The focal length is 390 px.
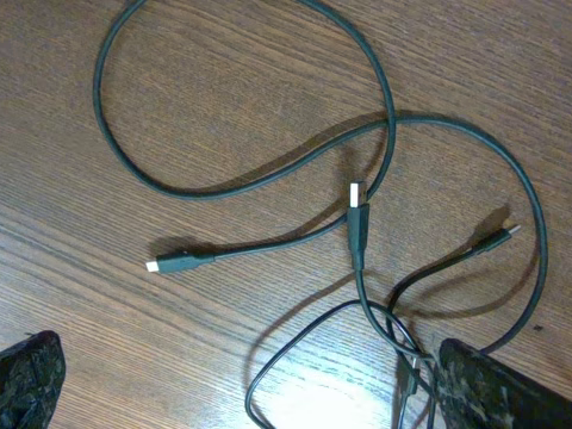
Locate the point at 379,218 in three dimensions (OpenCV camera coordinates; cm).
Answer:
(5.6, 0.3, 23.9)

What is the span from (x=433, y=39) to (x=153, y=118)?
6.57 inches

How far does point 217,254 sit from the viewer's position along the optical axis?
236mm

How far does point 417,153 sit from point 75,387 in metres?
0.267

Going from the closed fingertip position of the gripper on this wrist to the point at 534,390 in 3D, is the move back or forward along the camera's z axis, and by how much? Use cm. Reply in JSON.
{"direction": "back", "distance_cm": 2.4}

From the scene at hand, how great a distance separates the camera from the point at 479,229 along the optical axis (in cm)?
24.2

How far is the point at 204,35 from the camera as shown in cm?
21.8

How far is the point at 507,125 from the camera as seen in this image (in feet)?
0.765

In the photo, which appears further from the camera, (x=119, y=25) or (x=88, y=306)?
(x=88, y=306)

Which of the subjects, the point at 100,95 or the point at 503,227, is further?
the point at 503,227

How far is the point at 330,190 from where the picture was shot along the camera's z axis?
0.235 metres

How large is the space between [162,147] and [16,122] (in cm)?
9.2

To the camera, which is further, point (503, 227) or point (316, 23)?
point (503, 227)

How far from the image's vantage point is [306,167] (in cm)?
23.2

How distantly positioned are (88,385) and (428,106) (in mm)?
278

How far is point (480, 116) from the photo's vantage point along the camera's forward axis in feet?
0.760

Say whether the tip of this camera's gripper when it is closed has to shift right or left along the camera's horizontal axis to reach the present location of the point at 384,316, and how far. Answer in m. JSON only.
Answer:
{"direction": "right", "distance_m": 0.069}

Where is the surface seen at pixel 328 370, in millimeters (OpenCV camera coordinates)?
(27, 100, 252)

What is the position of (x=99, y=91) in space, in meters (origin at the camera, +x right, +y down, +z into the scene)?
(-0.110, -0.073, 0.219)

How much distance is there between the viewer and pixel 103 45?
0.215m

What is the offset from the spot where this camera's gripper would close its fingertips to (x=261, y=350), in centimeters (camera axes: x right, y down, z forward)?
(-0.8, 5.3, 15.4)

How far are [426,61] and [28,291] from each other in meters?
0.282

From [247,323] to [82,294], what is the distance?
0.108 meters

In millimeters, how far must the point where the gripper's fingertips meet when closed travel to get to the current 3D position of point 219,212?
147

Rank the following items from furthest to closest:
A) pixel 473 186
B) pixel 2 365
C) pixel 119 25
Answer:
pixel 473 186 → pixel 119 25 → pixel 2 365

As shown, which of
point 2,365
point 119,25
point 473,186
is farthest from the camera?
point 473,186

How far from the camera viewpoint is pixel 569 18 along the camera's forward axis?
22.6cm
